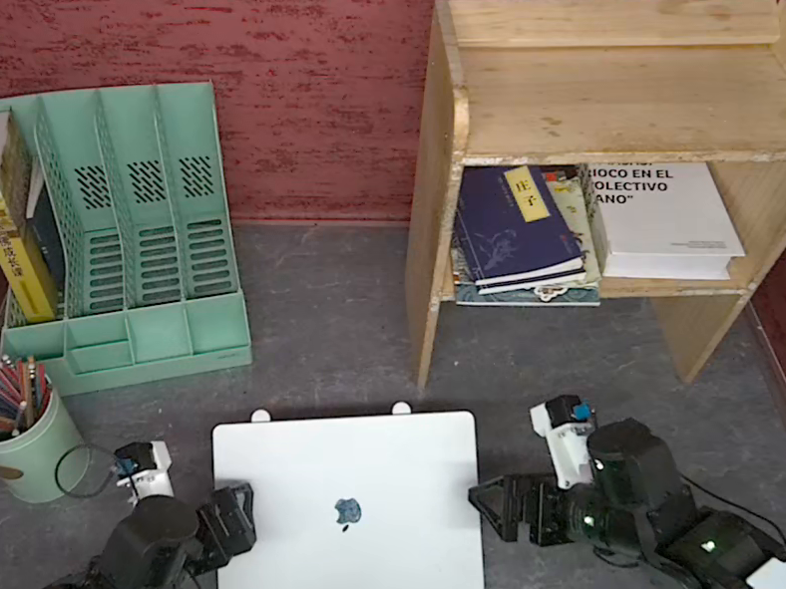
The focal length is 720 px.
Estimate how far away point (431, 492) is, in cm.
83.3
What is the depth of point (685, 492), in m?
0.627
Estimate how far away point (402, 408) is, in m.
0.854
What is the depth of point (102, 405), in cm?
101.4
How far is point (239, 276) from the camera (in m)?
1.149
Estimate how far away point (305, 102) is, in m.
1.076
